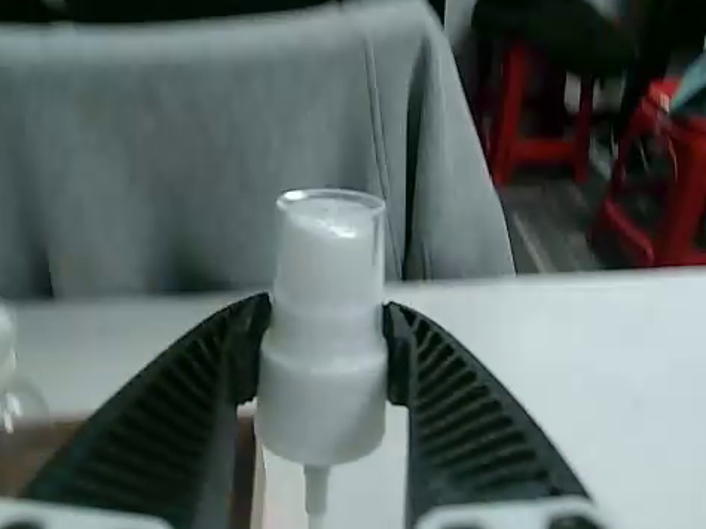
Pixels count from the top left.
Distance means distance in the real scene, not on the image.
[request] Judging from the image, how far is the spot at pixel (369, 418) from the spot at pixel (572, 109)?
[reply] Around 224.9 cm.
[request] Quick one: depth of the spot at pixel (522, 283)?
[reply] Around 56.2 cm.
[request] Depth check: is the spot at pixel (572, 54) in front of the spot at pixel (69, 296) from the camera's point of view? Return a boolean.
[reply] False
[request] I want to know how far the spot at pixel (572, 54) is from the spot at pixel (522, 283).
[reply] Around 143.1 cm.
